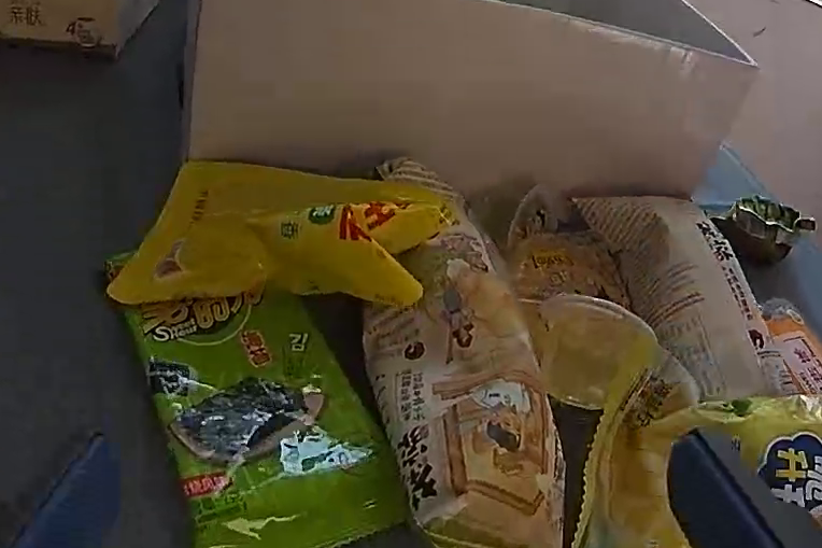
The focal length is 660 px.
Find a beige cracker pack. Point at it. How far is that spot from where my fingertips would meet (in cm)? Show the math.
Where the fingertips would meet: pixel (399, 414), depth ≈ 13.1 cm
Beige cracker pack: pixel (468, 411), depth ≈ 19.6 cm
Forward = object depth - fingertip depth = 19.6 - 13.1 = 6.5 cm
Right of the fingertips ≈ 2.1 cm
Down from the fingertips ≈ 1.7 cm
Straight-line distance = sqrt(forward^2 + right^2 + down^2) = sqrt(6.5^2 + 2.1^2 + 1.7^2) = 7.0 cm
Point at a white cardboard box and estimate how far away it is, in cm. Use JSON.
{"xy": [447, 78], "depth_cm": 28.6}
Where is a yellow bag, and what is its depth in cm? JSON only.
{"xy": [285, 239], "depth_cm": 22.5}
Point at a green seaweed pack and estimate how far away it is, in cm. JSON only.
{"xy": [264, 433], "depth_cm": 21.0}
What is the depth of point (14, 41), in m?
0.370
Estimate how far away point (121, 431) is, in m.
0.210
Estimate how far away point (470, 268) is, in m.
0.242
